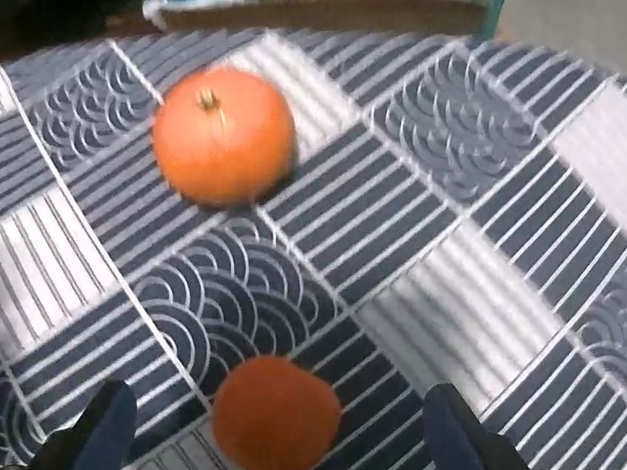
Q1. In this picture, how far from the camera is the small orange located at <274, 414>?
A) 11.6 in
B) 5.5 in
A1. B

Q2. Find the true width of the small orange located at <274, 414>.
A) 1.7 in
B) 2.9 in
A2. A

